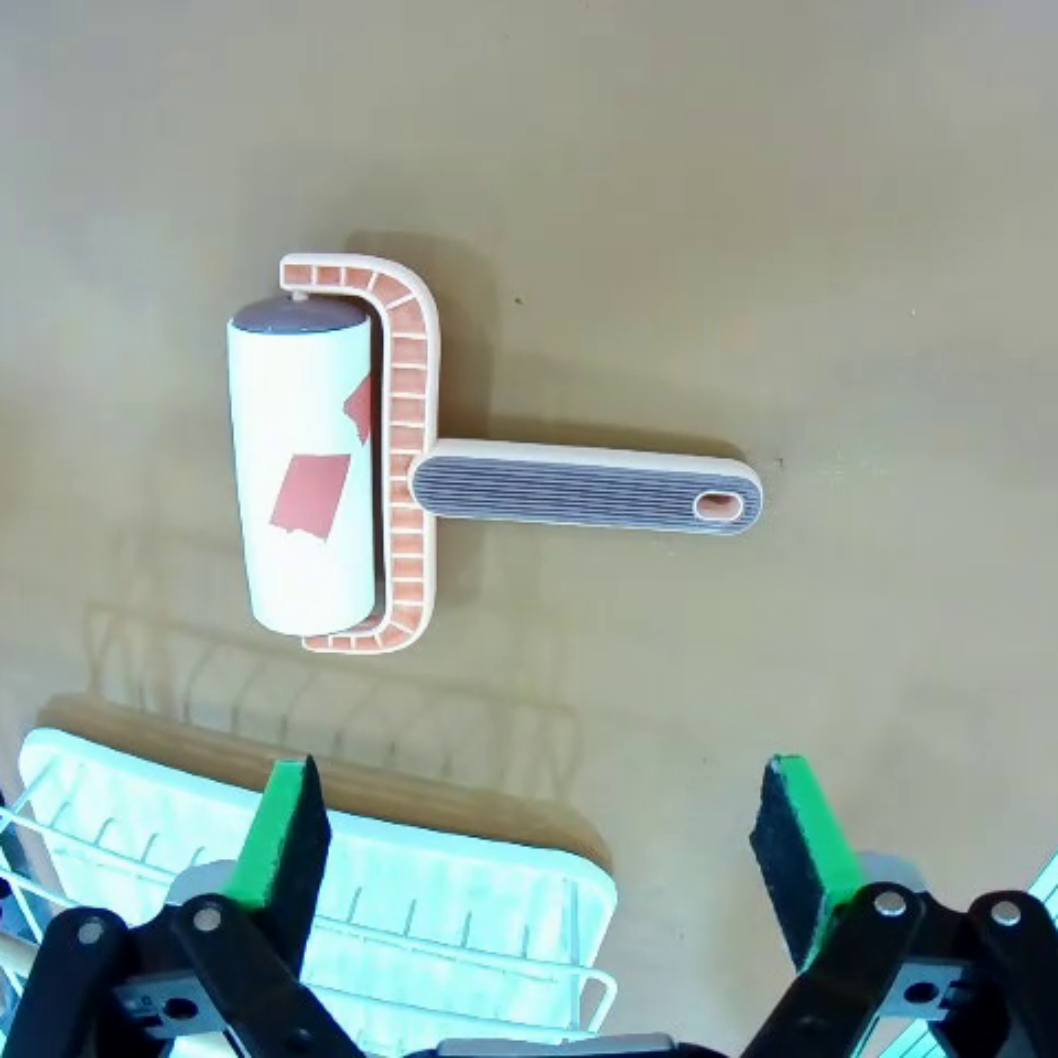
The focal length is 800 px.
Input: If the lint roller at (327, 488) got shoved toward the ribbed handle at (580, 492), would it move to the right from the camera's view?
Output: Yes
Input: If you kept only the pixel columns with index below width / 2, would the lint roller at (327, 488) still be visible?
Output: Yes
